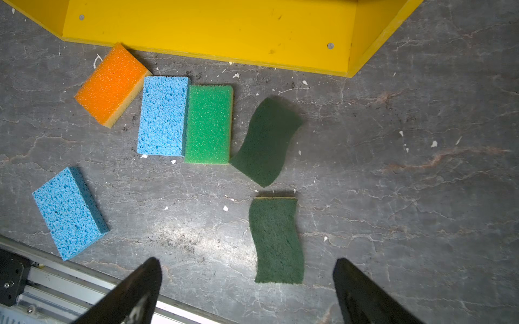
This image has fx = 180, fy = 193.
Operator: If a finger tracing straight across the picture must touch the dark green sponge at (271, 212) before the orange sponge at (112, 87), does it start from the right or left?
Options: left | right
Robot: right
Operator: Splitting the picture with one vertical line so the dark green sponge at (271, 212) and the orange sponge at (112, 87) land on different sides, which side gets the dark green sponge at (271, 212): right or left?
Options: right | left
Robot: right
